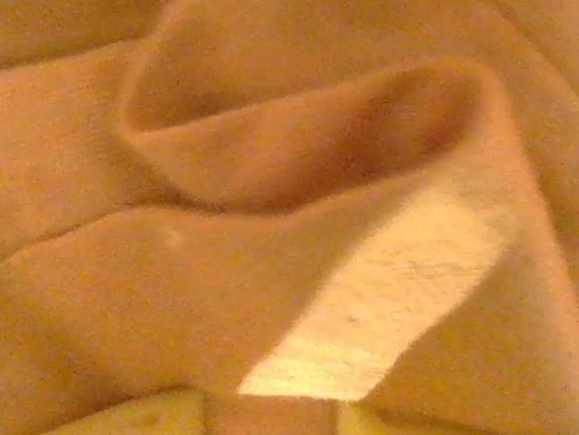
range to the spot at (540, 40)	7.0 centimetres
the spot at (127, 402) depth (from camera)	8.4 centimetres
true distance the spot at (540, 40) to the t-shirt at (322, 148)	2.7 centimetres
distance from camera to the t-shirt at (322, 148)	7.2 centimetres
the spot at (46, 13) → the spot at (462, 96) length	4.6 centimetres
